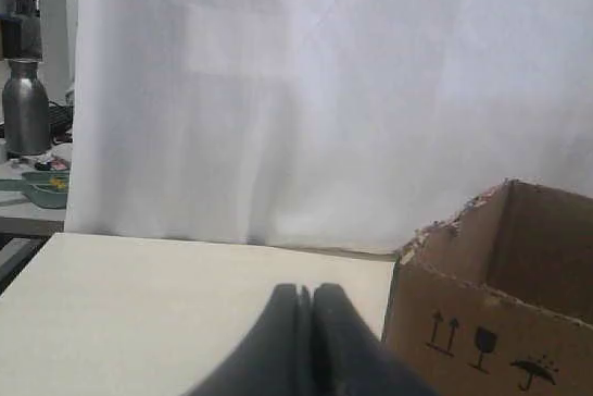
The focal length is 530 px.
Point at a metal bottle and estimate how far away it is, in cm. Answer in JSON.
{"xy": [26, 103], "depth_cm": 89.1}
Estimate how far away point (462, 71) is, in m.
0.63
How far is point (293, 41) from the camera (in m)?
0.59
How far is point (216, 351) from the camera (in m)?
0.47
